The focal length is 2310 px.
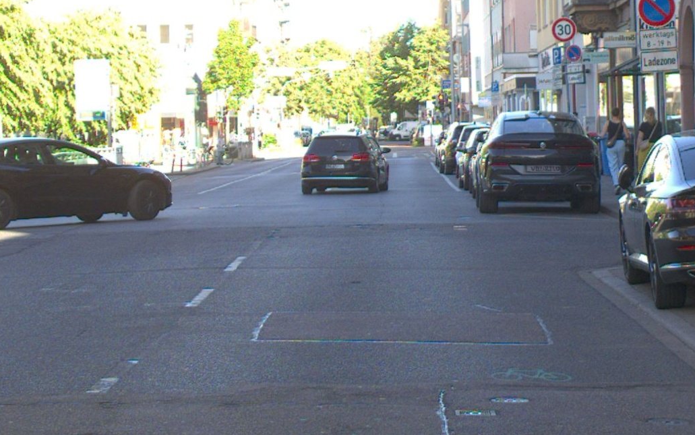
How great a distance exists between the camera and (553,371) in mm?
14795

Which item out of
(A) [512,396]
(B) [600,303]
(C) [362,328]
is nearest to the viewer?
(A) [512,396]

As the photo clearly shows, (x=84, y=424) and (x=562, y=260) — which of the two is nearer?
(x=84, y=424)

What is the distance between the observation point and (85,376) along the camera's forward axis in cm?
1425

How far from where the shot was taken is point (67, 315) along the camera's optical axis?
19.1m

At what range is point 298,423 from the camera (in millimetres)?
12060

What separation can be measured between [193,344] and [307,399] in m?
3.24

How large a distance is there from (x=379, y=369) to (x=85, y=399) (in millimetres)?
2323

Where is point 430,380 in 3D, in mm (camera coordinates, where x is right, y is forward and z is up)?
(505, 14055, -979)

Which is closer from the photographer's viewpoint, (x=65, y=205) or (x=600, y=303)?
(x=600, y=303)

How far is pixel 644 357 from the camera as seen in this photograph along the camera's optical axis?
15517 millimetres

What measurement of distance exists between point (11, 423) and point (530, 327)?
620 centimetres

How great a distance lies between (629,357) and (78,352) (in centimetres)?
376

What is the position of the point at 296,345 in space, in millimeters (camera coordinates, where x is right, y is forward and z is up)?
(-353, 16108, -883)

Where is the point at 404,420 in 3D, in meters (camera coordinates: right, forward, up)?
(0.30, 12.21, -1.06)

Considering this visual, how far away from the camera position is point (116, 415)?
12.4 m

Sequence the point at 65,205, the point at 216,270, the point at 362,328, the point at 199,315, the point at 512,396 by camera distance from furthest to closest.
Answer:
the point at 65,205
the point at 216,270
the point at 199,315
the point at 362,328
the point at 512,396

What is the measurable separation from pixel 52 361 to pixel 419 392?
300 cm

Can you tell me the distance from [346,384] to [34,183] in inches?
919

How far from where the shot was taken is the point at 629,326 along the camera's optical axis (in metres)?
18.0

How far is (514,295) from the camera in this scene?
20.9 m

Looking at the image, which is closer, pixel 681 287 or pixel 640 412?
pixel 640 412

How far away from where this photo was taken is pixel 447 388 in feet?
45.1
